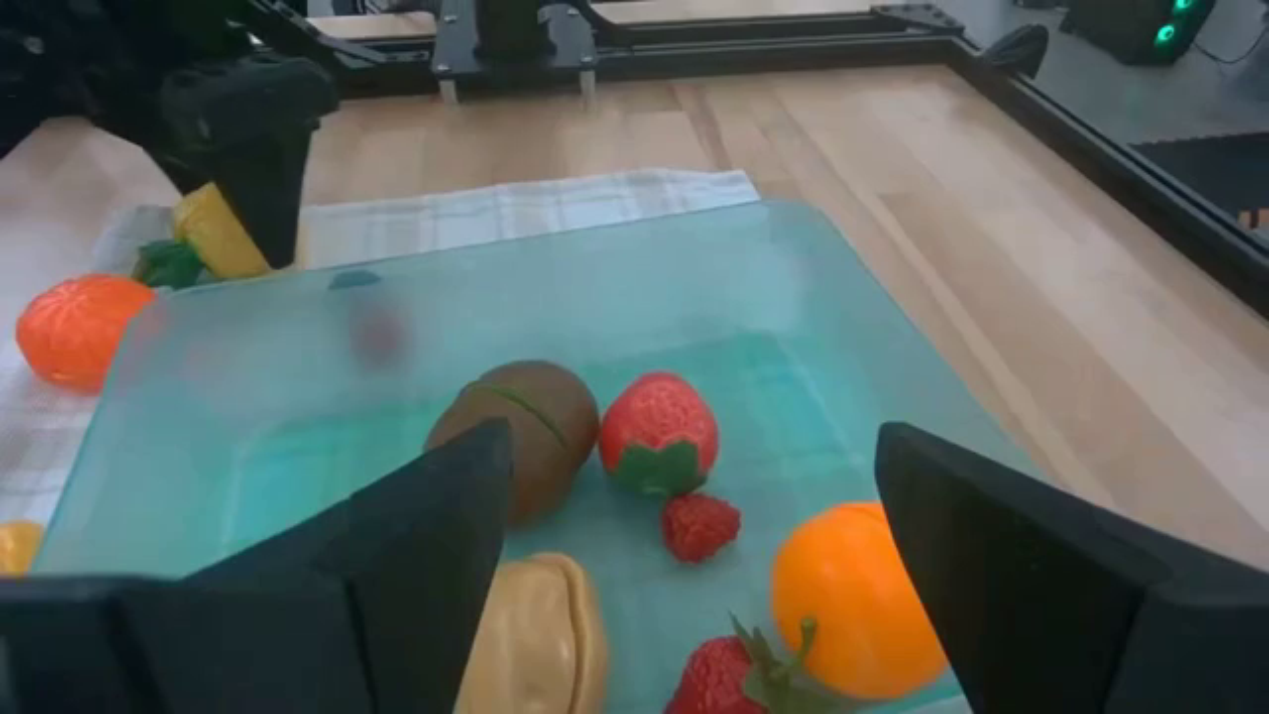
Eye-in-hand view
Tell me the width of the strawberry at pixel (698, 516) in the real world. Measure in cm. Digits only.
2.6
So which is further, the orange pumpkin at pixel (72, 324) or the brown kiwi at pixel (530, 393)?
orange pumpkin
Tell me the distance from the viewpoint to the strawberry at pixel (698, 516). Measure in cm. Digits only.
21.9
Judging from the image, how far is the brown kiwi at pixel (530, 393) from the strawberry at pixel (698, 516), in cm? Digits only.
7.1
